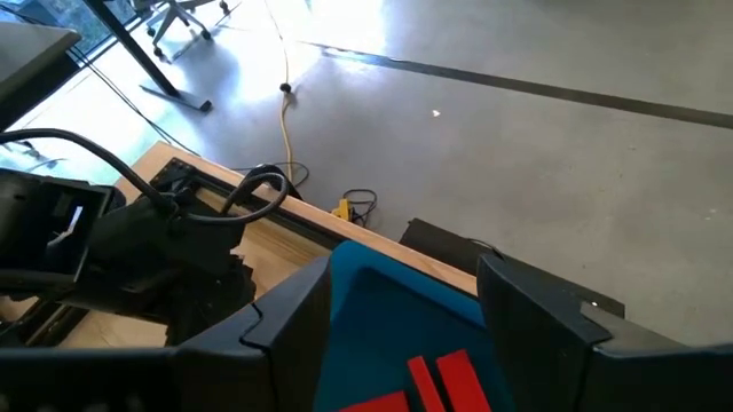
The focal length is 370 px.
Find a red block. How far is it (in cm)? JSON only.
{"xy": [462, 383], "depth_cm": 33.4}
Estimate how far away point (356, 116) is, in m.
1.96
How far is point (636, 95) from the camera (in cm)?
159.3
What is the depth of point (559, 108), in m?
1.66
